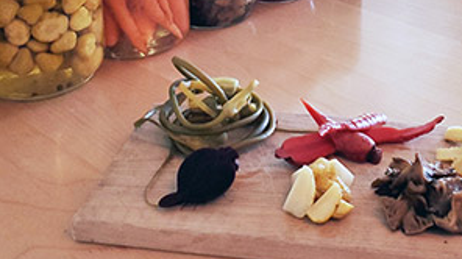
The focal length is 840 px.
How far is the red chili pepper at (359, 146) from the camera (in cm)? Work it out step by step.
Endpoints: (332, 145), (381, 150)
True span ≈ 4.6 cm
Span in pixels = sqrt((381 - 332)^2 + (150 - 145)^2) = 49 px
Depth = focal length * true span / span in pixels = 840 * 4.6 / 49 = 78.9 cm
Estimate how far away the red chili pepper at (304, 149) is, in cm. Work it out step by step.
Endpoints: (275, 155), (333, 144)
True span ≈ 5.7 cm
Span in pixels = sqrt((333 - 275)^2 + (155 - 144)^2) = 59 px
Depth = focal length * true span / span in pixels = 840 * 5.7 / 59 = 81.2 cm
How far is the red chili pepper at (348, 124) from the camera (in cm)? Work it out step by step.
Endpoints: (318, 128), (387, 120)
True span ≈ 6.8 cm
Span in pixels = sqrt((387 - 318)^2 + (128 - 120)^2) = 69 px
Depth = focal length * true span / span in pixels = 840 * 6.8 / 69 = 82.8 cm
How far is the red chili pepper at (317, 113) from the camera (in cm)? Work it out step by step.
Endpoints: (300, 99), (334, 124)
True span ≈ 4.2 cm
Span in pixels = sqrt((334 - 300)^2 + (124 - 99)^2) = 42 px
Depth = focal length * true span / span in pixels = 840 * 4.2 / 42 = 84.0 cm
